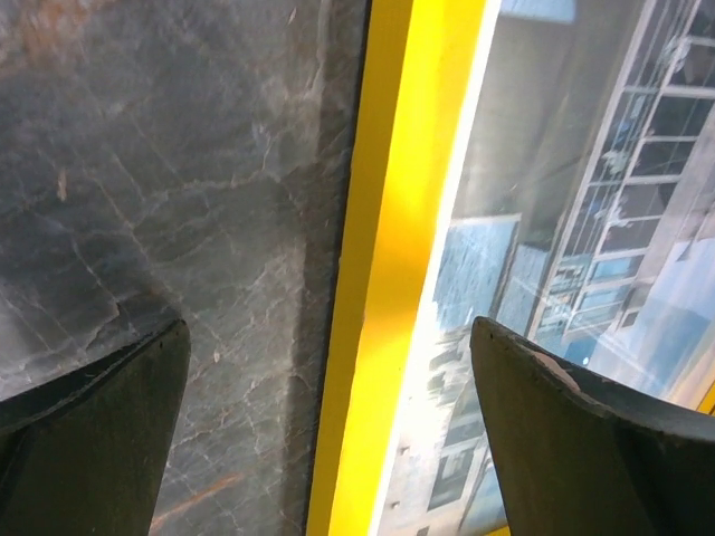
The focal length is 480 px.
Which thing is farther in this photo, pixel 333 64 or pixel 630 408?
pixel 333 64

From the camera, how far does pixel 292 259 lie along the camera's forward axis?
0.156 m

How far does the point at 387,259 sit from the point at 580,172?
9.2cm

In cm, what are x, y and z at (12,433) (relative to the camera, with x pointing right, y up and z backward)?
(-4.9, -2.4, -6.6)

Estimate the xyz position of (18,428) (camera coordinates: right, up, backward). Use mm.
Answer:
(-50, -24, -68)

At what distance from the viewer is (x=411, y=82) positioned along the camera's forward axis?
0.124m

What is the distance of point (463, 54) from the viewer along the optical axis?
128mm

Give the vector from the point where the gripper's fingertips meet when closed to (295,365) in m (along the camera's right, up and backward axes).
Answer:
(-0.014, -0.017, -0.030)

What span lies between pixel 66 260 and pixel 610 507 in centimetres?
13.2

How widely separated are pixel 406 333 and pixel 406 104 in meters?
0.076

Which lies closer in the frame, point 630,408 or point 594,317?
point 630,408

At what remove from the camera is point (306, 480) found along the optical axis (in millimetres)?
216

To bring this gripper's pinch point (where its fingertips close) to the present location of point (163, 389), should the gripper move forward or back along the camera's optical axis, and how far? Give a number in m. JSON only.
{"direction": "back", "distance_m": 0.027}

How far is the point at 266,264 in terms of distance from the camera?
152mm

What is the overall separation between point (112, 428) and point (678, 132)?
0.748ft

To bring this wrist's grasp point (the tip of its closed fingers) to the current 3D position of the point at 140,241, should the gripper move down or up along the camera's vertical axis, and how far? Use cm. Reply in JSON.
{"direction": "up", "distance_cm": 2.6}

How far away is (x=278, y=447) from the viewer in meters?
0.196

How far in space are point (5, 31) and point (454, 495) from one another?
0.926ft

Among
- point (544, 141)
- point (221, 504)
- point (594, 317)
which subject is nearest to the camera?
point (544, 141)

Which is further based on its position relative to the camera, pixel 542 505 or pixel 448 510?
pixel 448 510

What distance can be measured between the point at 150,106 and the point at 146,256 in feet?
0.135

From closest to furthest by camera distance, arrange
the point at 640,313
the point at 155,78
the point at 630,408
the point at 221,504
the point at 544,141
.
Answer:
the point at 630,408, the point at 155,78, the point at 544,141, the point at 221,504, the point at 640,313

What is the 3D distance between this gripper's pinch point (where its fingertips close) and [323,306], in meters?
0.023

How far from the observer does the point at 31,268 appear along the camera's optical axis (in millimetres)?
121

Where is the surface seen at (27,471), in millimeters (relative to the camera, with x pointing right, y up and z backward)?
(-48, -30, -67)

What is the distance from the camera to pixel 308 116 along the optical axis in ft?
0.444

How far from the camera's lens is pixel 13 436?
2.55 inches
